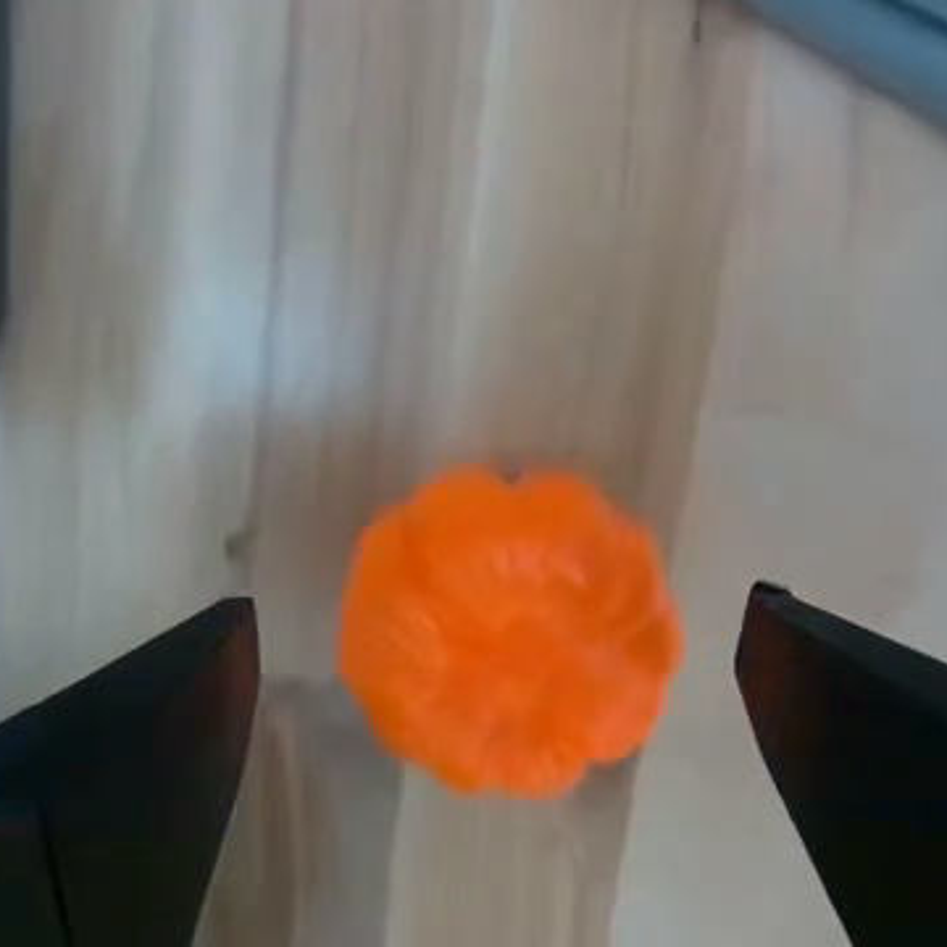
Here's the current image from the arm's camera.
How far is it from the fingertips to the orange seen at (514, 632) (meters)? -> 0.007 m
